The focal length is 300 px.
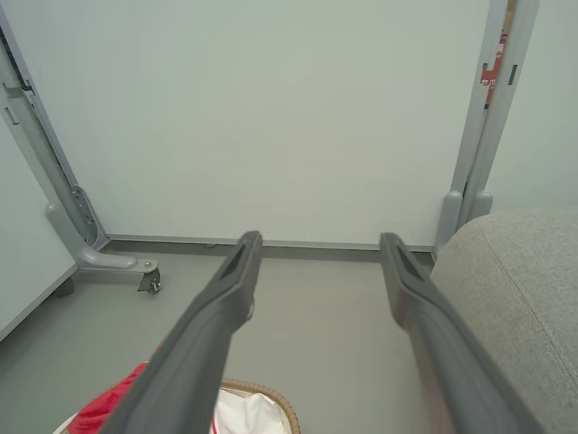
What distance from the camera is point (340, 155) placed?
64.9 centimetres

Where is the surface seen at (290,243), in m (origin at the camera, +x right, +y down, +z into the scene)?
(0.005, 0.071, 0.800)

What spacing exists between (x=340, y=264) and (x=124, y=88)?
2.174 ft

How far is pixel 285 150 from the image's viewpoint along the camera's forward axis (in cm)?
66.7

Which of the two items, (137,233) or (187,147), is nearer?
(187,147)

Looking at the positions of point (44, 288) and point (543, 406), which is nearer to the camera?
point (543, 406)

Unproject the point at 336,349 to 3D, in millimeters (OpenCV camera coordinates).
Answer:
(98, 271, 598)

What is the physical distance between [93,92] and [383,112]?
0.634 meters

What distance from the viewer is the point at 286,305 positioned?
708 mm

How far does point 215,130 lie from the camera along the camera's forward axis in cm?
66.9

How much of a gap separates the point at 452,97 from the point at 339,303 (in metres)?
0.502

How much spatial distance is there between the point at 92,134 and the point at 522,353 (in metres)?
0.892

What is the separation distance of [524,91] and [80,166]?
102.0 cm

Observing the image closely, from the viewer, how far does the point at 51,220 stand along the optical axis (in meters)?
0.710

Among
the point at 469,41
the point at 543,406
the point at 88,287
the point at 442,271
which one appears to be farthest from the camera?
the point at 88,287

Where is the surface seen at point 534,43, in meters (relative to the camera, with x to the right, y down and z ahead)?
(0.436, -0.309, 0.481)

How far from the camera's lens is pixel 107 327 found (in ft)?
2.329

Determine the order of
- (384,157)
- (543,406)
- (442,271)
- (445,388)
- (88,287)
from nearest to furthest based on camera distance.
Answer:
(445,388) → (543,406) → (442,271) → (384,157) → (88,287)

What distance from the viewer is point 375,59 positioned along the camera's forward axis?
0.542 m

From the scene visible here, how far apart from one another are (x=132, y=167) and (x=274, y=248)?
43.2 centimetres

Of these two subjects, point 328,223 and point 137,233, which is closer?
point 328,223

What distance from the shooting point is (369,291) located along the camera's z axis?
72.0cm

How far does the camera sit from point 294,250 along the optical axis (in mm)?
881
